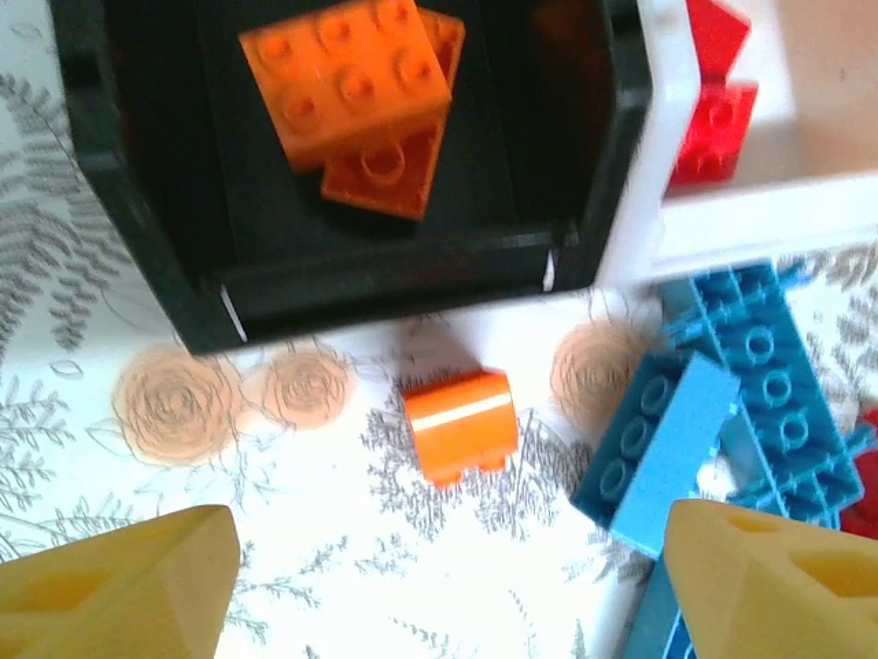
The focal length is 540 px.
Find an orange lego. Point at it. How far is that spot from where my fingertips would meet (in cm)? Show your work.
Where the fingertips would meet: pixel (454, 526), depth ≈ 9.4 cm
Orange lego: pixel (349, 76), depth ≈ 14.1 cm
Forward = object depth - fingertip depth = 14.1 - 9.4 = 4.7 cm
Right of the fingertips ≈ -2.7 cm
Down from the fingertips ≈ -10.2 cm
Total distance = √(forward² + right² + down²) = √(4.7² + (-2.7)² + (-10.2)²) = 11.6 cm
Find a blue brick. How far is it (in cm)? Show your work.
Location: (656, 442)
Edges: (612, 535), (701, 355)
Apparent size = √((701 - 612)² + (535 - 355)²) = 201 px
Actual size ≈ 6.3 cm
Distance = focal length · actual size / apparent size = 540 · 6.3 / 201 = 16.9 cm
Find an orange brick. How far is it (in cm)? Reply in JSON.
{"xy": [388, 179], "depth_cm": 16.2}
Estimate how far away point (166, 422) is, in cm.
17.5
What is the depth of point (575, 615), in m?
0.193
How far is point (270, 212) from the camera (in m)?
0.178
